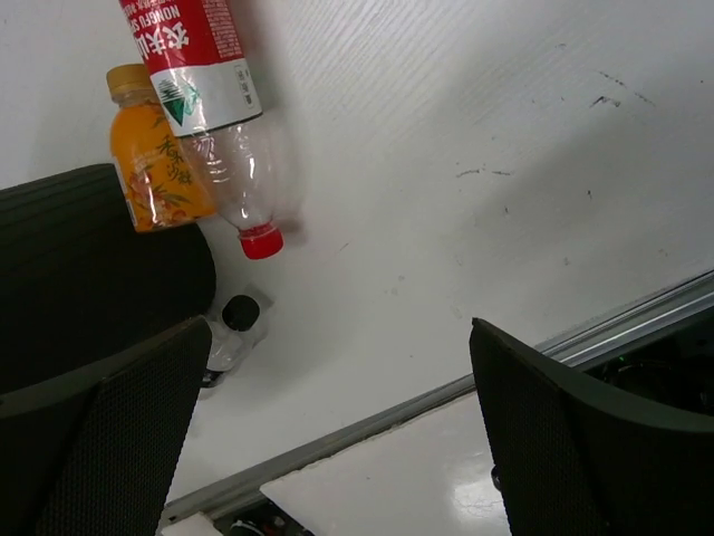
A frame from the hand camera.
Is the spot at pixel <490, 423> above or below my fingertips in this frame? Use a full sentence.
In the frame, the spot at pixel <490, 423> is below the fingertips.
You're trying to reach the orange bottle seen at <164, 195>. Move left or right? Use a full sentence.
To line up with the orange bottle seen at <164, 195>, the gripper must shift left.
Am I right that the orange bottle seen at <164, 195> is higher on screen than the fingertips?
Yes.
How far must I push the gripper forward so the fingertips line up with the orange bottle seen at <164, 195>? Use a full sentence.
Counting only the direction the gripper points, the orange bottle seen at <164, 195> is ahead of the jaw tips by 156 mm.
